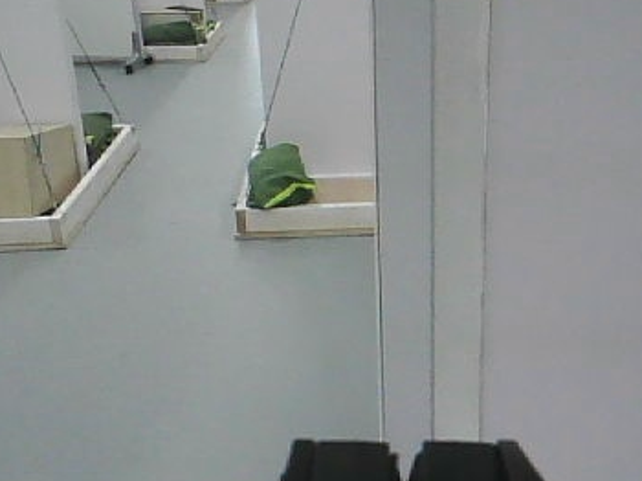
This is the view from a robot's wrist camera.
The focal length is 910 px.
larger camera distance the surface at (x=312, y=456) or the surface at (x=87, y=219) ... surface at (x=87, y=219)
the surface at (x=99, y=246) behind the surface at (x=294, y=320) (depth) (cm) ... 53.2
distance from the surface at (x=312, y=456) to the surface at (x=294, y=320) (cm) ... 208.2
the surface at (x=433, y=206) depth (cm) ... 48.7
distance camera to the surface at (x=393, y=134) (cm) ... 46.6
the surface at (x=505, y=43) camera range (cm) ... 46.5
